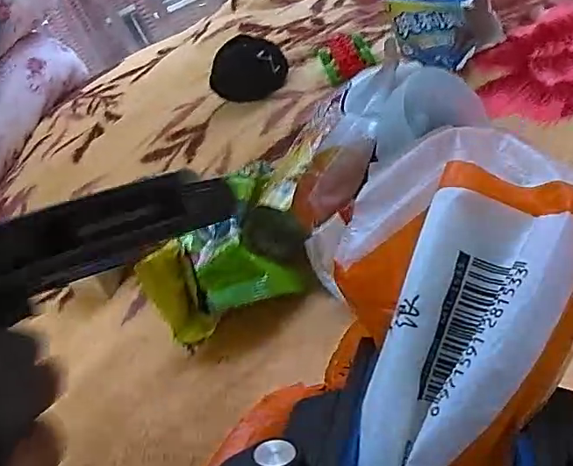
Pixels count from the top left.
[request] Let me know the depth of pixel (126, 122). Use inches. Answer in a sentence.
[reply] Relative to the camera, pixel (126, 122) sits at a depth of 23.7in.
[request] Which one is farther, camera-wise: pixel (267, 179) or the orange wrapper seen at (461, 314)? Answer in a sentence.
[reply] When pixel (267, 179) and the orange wrapper seen at (461, 314) are compared by camera distance, the farther is pixel (267, 179).
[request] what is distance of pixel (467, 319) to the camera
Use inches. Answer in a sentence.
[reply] The estimated depth of pixel (467, 319) from the camera is 3.4in.
